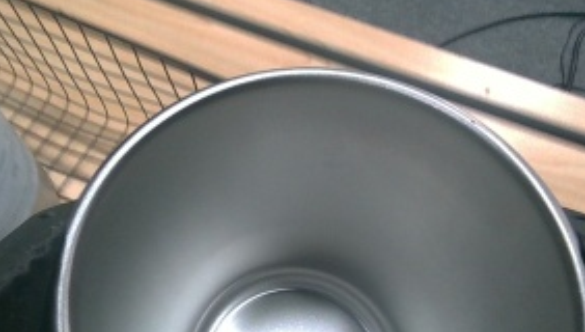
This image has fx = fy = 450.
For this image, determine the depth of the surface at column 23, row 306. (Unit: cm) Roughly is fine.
About 6 cm.
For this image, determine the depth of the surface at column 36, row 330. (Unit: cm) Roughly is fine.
About 6 cm.
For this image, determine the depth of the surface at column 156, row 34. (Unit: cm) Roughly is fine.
About 29 cm.
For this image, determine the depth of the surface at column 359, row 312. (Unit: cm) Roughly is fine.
About 11 cm.
